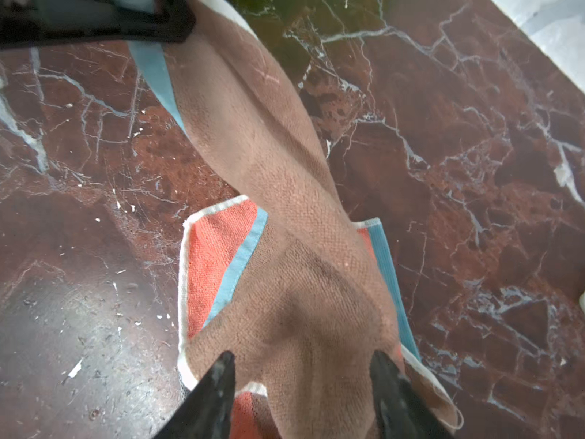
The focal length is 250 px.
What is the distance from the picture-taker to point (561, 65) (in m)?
0.27

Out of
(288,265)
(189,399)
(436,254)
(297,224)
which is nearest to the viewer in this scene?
(189,399)

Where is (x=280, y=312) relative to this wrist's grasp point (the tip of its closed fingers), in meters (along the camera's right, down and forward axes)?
(-0.010, 0.006, 0.066)

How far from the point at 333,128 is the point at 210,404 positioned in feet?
0.70

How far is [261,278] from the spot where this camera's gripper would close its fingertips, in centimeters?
7.9

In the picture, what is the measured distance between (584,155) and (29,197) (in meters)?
0.51

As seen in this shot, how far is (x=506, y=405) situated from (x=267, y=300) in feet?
0.68

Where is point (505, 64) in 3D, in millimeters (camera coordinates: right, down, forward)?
(236, -160, 267)

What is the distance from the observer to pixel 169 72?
0.443 ft

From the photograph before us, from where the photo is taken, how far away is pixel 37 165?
200mm

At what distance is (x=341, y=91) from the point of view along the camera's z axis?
0.789ft

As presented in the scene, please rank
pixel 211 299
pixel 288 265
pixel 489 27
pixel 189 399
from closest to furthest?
1. pixel 189 399
2. pixel 288 265
3. pixel 211 299
4. pixel 489 27

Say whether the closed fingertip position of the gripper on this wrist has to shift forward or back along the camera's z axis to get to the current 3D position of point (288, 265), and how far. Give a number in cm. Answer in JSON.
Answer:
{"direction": "forward", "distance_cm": 7.4}

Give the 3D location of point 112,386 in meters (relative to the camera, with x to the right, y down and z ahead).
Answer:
(-0.122, 0.106, 0.171)

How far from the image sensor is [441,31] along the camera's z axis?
0.883 ft

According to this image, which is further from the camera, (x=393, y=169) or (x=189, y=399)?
(x=393, y=169)

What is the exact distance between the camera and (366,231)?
20.7 centimetres

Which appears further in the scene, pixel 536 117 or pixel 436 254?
pixel 536 117

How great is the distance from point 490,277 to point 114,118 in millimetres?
348

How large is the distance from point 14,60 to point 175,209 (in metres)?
0.19

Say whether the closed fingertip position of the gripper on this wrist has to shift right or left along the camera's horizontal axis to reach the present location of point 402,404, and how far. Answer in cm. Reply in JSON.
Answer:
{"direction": "right", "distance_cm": 2.8}

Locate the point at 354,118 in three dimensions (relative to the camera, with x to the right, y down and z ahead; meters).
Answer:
(0.059, -0.090, 0.235)

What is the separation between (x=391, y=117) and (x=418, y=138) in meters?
0.03

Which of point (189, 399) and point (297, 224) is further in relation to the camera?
point (297, 224)

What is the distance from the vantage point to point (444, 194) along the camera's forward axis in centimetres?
22.5

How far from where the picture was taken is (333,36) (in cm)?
25.4

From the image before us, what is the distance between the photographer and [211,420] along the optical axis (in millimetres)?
70
